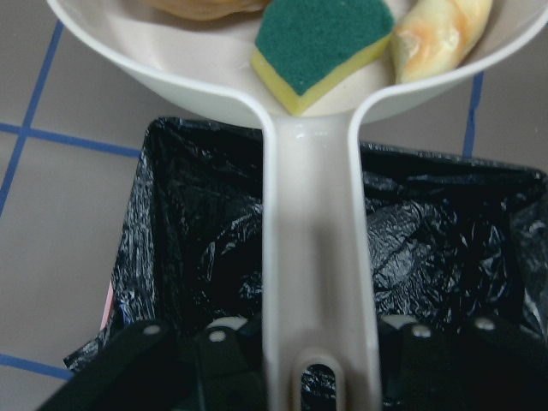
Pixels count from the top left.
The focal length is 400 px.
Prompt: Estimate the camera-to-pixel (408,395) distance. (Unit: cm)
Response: 8.2 centimeters

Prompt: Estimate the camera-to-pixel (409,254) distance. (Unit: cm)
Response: 39.0 centimeters

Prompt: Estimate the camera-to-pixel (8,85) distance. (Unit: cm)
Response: 45.3 centimeters

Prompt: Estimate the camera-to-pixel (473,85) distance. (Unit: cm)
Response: 43.2 centimeters

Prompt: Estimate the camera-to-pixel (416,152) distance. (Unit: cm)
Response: 33.2 centimeters

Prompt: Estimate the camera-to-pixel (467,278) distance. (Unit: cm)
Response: 36.1 centimeters

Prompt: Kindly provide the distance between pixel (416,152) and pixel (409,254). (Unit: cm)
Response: 10.9 centimeters

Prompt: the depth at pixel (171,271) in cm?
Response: 34.2 centimeters

